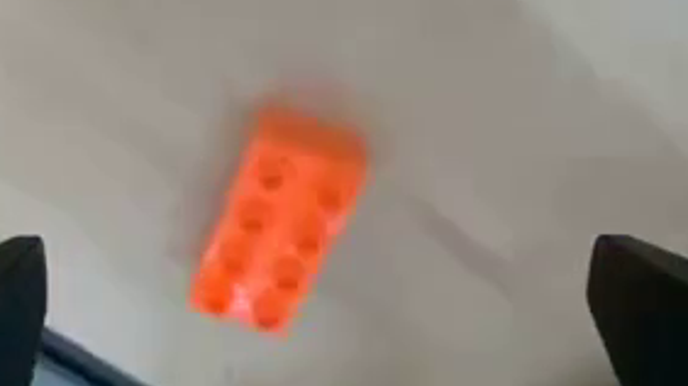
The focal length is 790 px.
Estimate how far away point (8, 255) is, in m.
0.096
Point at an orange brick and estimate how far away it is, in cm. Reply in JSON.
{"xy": [281, 218], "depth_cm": 21.5}
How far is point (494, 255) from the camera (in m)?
0.233
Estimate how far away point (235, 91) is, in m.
0.214
